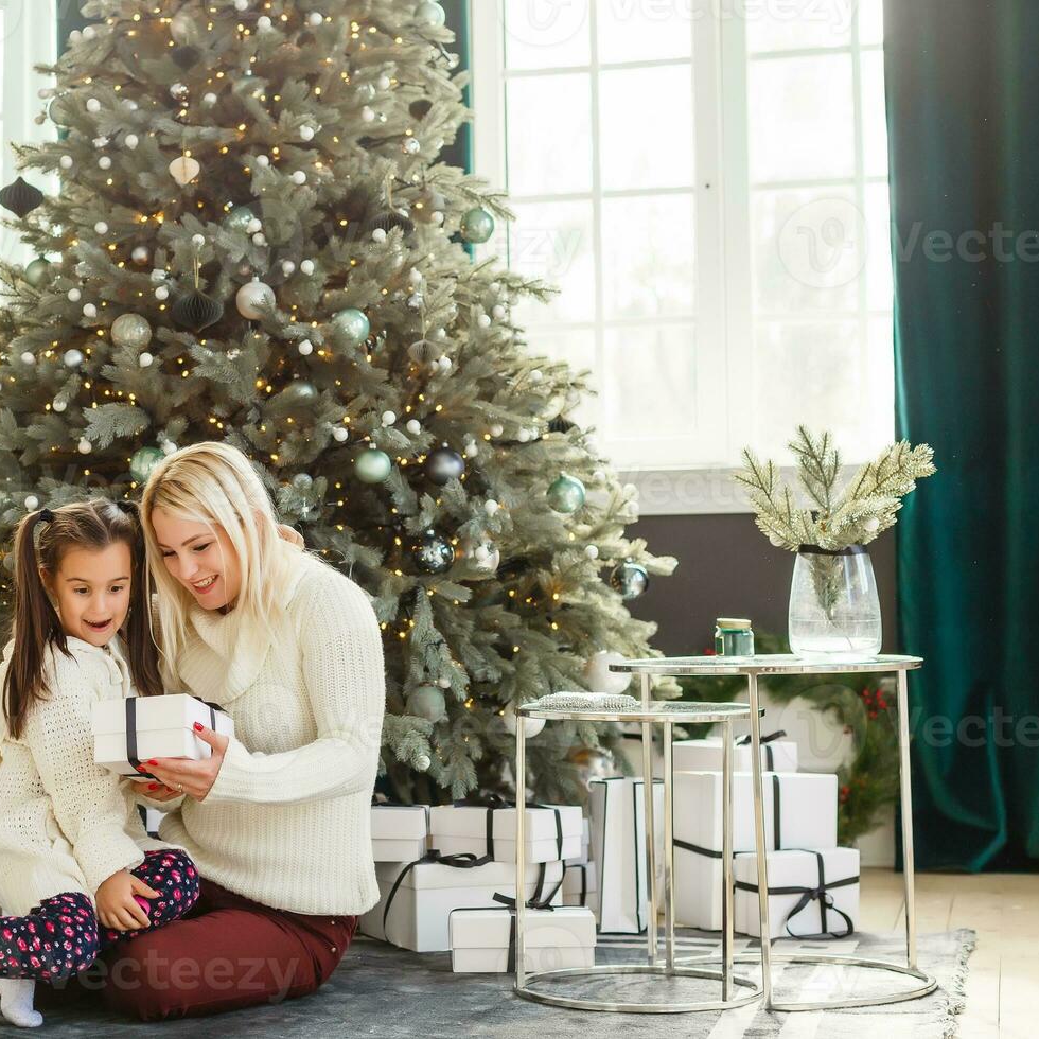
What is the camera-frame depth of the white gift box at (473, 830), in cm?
271.5
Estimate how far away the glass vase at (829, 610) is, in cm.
240.0
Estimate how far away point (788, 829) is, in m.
2.875
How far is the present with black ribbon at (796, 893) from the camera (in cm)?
284.6
